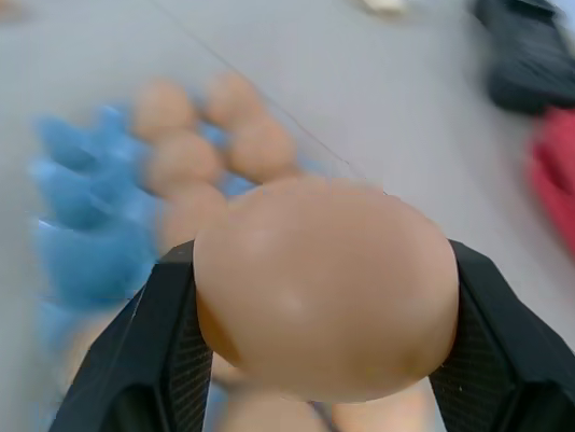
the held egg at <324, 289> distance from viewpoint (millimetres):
67
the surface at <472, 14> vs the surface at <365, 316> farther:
surface at <472, 14>
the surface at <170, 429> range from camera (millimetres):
62
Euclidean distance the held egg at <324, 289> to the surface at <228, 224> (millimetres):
23
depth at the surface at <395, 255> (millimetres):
70
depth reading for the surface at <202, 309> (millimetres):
75
